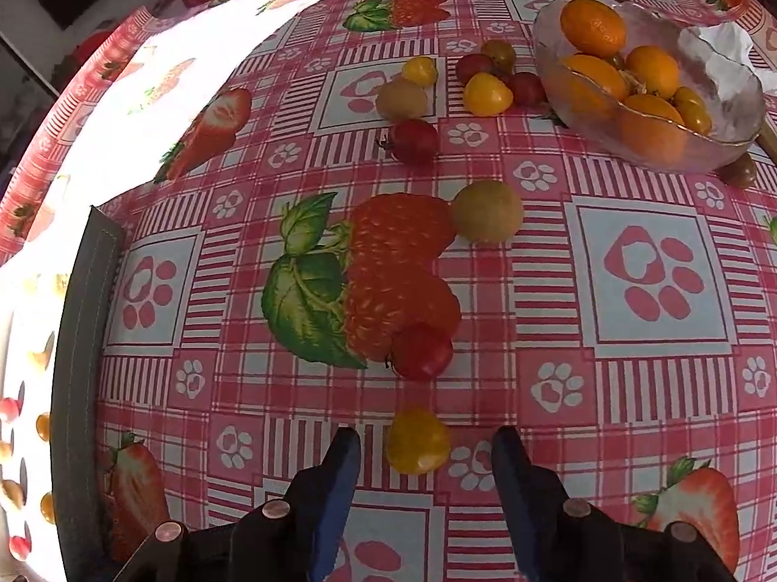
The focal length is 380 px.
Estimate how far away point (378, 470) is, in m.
0.13
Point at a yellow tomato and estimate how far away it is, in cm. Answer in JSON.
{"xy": [418, 440], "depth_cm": 11.5}
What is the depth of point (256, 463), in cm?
13.6
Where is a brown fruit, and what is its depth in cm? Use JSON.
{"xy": [401, 99], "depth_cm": 15.4}
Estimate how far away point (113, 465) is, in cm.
14.4
